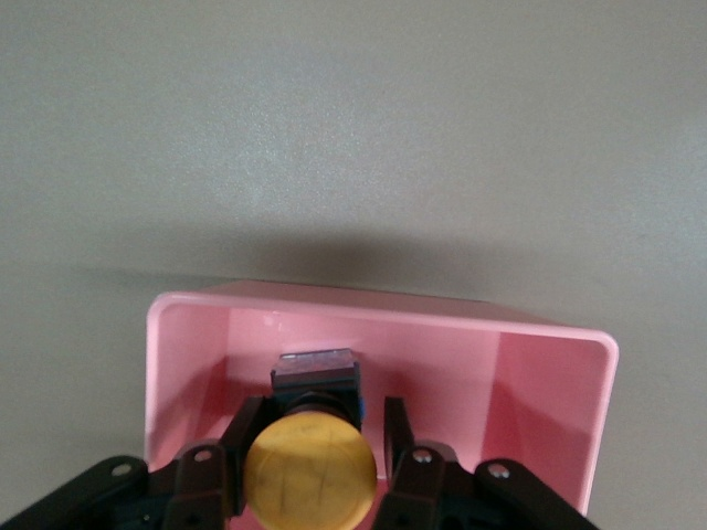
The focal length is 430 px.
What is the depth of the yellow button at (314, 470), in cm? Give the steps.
Real size ≈ 3.7 cm
Opposite edges: (244, 470), (375, 470)
Size in pixels = 375 − 244 = 131 px
Depth = focal length × real size / size in pixels = 430 × 3.7 / 131 = 12.1 cm
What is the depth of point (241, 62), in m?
0.180
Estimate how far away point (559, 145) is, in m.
0.194
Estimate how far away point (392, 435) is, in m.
0.130
